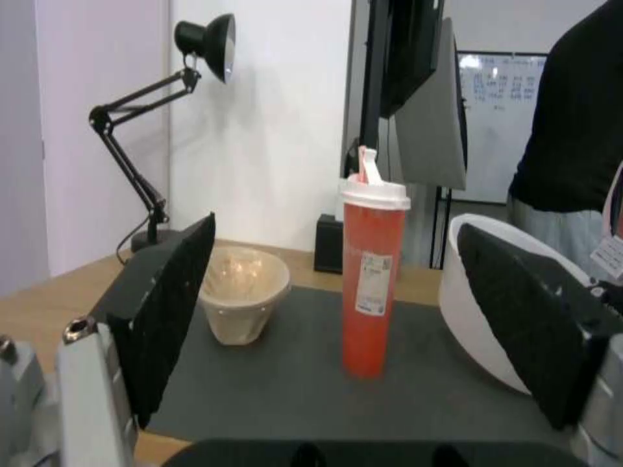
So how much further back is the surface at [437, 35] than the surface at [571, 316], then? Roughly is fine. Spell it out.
Seventy-two centimetres.
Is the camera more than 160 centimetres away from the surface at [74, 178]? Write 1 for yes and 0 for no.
0
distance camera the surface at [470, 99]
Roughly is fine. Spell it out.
Two hundred sixty-four centimetres.
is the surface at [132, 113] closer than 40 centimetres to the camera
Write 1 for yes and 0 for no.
0
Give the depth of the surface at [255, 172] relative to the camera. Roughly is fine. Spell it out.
Ninety-five centimetres.
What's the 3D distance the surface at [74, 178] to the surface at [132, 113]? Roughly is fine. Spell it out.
Thirty-seven centimetres.
